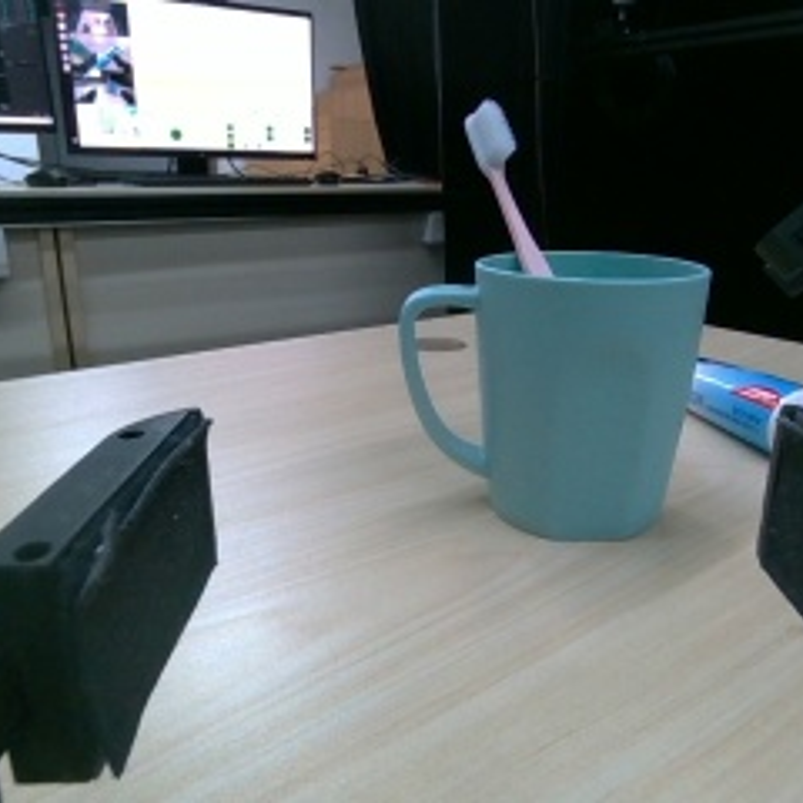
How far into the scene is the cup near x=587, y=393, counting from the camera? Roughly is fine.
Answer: 25 centimeters
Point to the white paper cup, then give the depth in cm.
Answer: This photo doesn't show any white paper cup.
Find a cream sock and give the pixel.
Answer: This image doesn't seem to have a cream sock in it.
